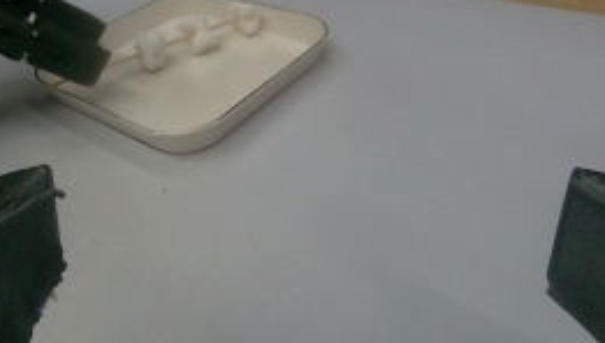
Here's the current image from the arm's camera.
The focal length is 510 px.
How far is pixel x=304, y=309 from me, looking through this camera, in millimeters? 189 millimeters
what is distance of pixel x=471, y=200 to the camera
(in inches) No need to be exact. 9 inches
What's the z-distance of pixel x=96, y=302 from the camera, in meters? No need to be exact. 0.19 meters
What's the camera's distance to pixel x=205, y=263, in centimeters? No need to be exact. 21 centimeters
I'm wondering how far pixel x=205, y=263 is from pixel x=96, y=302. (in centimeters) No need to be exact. 5 centimeters
